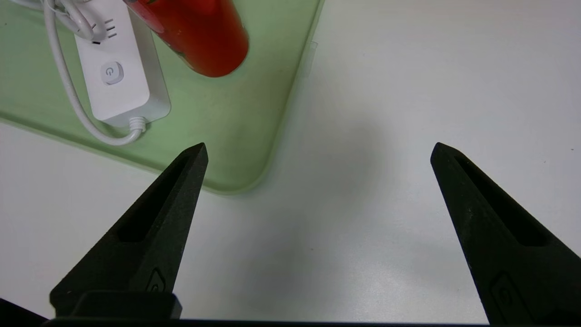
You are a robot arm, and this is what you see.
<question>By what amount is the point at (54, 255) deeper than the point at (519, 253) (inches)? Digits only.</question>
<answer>7.0</answer>
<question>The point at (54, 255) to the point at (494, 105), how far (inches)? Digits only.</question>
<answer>14.6</answer>
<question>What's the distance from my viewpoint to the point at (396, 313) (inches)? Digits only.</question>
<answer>8.2</answer>
